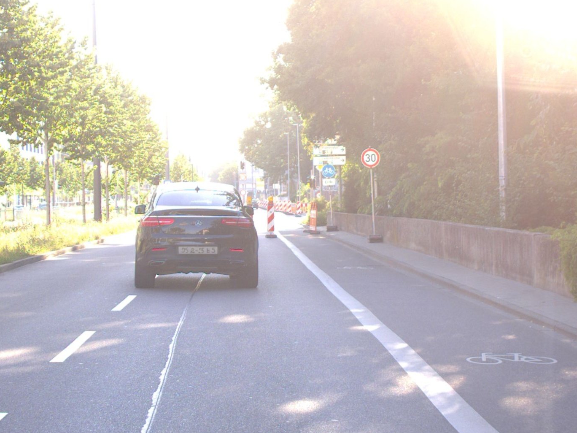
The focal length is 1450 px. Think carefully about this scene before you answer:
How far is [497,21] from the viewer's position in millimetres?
31004

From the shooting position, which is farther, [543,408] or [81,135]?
[81,135]

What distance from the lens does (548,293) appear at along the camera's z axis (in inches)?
803

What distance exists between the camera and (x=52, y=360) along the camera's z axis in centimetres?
1328

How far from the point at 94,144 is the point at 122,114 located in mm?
1690

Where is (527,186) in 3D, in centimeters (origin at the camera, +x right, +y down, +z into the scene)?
(457, -58, 2779)

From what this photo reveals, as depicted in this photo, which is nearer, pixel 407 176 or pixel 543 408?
pixel 543 408

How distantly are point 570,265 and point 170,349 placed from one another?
753 centimetres

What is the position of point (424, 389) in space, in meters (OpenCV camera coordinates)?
(1.06, 1.33, 11.26)

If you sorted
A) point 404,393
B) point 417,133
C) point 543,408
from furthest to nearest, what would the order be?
1. point 417,133
2. point 404,393
3. point 543,408

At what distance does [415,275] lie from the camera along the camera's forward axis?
28.1 meters

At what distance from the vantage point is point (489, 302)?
20.4m

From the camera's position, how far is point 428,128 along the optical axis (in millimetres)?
40995

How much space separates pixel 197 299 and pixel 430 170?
24935mm

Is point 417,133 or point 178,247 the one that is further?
point 417,133

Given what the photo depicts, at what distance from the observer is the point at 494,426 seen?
9.56m

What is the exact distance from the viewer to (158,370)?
1248 cm

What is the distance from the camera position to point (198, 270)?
22647 millimetres

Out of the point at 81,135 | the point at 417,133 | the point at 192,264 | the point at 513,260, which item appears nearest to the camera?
the point at 192,264

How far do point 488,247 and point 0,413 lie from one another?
17.8 metres

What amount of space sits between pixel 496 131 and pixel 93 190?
88.3 feet

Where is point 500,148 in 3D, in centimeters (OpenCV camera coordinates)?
(451, -143, 3093)

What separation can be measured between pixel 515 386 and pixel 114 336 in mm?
5320
